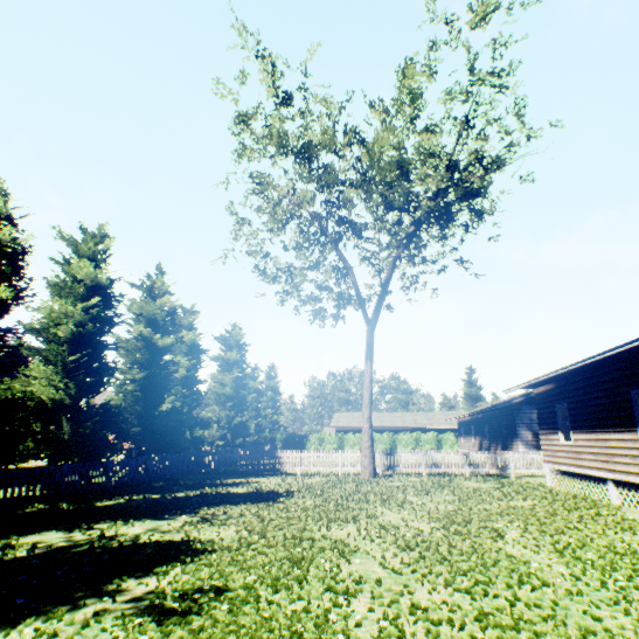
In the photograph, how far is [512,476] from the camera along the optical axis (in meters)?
20.2

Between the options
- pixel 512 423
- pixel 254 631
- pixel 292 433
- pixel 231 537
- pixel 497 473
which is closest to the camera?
pixel 254 631

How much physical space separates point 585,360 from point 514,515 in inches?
197

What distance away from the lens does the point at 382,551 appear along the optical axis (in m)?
6.90

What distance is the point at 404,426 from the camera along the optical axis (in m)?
47.9

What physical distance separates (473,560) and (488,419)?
2739cm

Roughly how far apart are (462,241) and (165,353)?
67.1ft

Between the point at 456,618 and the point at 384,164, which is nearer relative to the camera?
the point at 456,618

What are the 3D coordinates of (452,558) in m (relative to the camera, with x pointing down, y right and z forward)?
(4.25, 2.36, 6.29)

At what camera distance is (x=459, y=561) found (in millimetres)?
6245

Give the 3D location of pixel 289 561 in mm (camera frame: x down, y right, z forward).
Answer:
(4317, -531, 6450)

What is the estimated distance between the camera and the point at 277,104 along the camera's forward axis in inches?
676

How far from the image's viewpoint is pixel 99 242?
19.2m

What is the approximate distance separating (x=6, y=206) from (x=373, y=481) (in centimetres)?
1837

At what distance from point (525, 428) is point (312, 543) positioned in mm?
22294

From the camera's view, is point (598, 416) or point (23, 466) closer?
point (598, 416)

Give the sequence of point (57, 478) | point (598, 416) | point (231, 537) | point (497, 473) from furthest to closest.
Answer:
point (497, 473) > point (57, 478) > point (598, 416) > point (231, 537)

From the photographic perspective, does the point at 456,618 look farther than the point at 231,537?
No

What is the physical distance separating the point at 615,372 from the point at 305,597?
11.6 metres

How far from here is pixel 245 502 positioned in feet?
39.4

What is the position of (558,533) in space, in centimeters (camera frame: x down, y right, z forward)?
(480, 537, 788)

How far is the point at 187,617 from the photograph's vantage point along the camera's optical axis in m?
4.29

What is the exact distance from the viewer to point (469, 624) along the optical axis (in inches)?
164
